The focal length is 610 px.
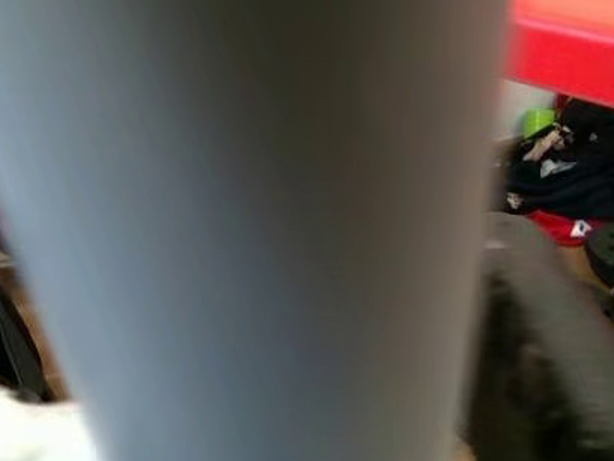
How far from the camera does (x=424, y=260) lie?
64 millimetres

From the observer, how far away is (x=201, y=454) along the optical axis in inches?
2.47

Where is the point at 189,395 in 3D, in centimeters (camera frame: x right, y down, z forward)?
(-1.2, 1.7, 6.1)

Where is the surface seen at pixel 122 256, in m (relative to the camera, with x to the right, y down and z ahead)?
(-0.018, 0.003, 0.060)

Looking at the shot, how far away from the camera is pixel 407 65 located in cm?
5.7

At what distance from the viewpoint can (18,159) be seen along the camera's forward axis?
6.1 cm

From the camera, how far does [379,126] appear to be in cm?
5.7

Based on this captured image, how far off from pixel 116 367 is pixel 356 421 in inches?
1.09

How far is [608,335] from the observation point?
72 mm

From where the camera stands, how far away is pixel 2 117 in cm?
6.0

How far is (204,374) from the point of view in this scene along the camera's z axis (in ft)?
0.20

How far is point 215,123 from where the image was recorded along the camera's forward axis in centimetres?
5.4

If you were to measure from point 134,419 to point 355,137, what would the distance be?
1.45 inches

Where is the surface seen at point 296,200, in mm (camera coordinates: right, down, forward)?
(-1, -3, 57)

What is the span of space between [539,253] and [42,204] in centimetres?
5.8

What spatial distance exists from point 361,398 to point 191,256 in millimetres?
27
